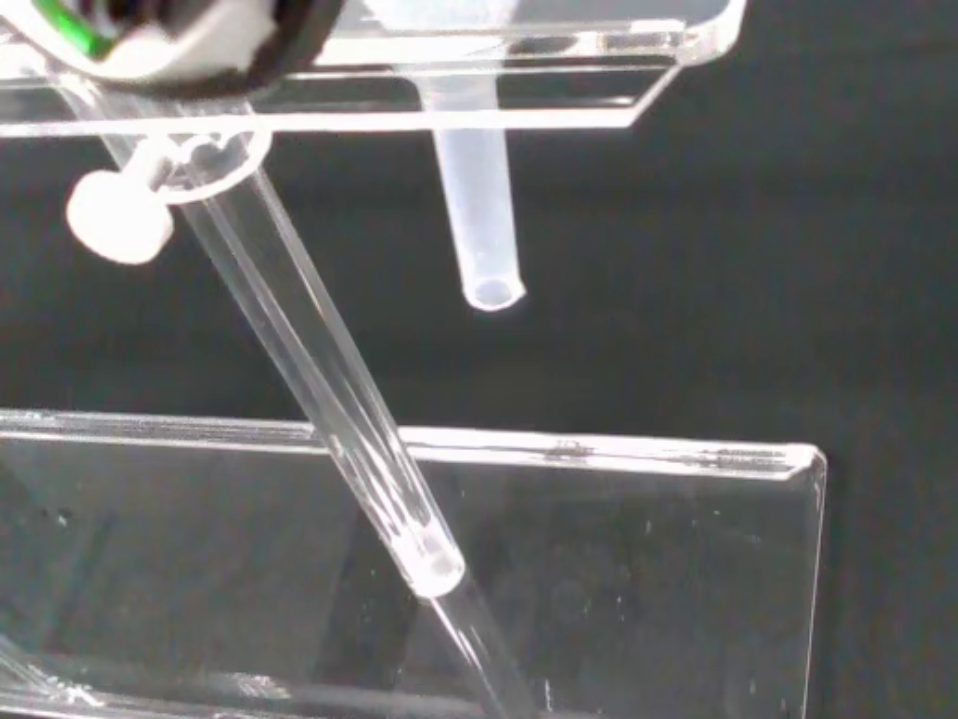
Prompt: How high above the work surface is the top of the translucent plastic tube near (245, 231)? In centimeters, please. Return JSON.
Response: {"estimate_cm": 13.9}

